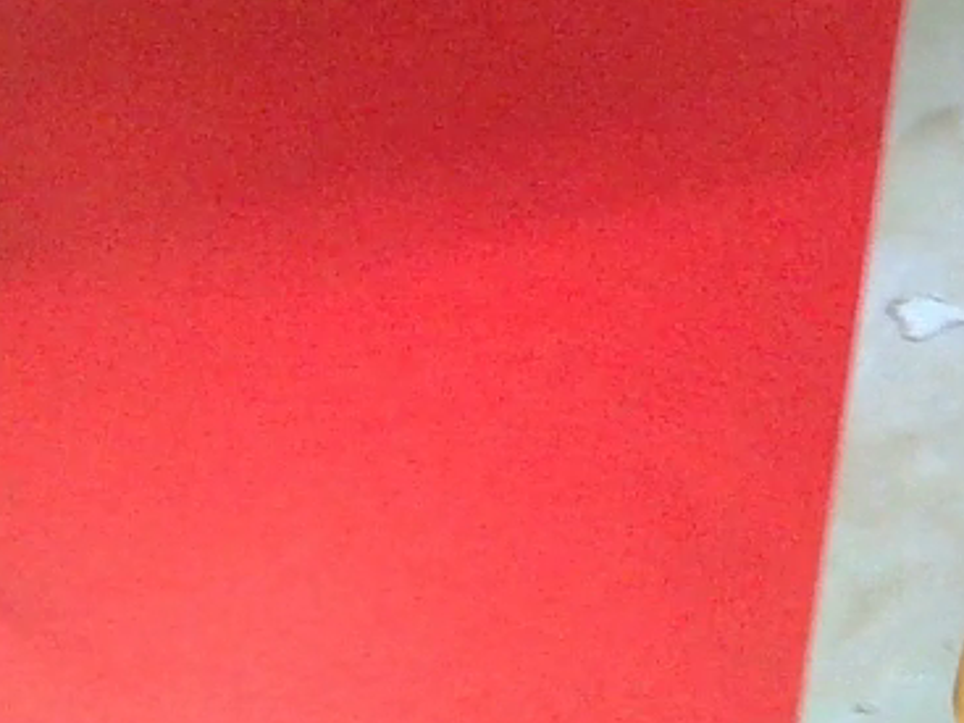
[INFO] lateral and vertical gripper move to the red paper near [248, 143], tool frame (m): 0.025 to the left; 0.030 up
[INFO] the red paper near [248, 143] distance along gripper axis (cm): 5.2
